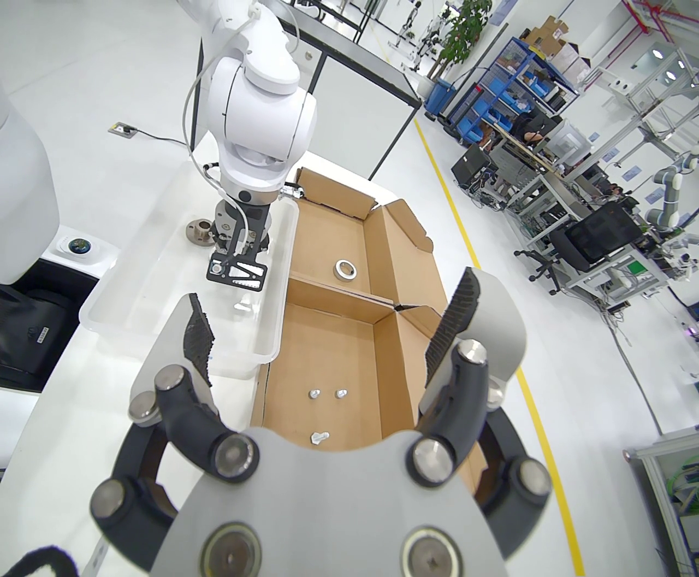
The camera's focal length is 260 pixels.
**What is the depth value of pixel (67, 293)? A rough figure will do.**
About 62 centimetres from the camera.

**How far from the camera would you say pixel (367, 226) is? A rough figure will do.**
69 centimetres.

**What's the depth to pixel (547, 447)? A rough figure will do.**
Maybe 158 centimetres.

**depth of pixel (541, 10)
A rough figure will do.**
The camera is 397 centimetres from pixel (541, 10).

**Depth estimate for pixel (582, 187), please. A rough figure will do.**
Pixel (582, 187) sits about 360 centimetres away.

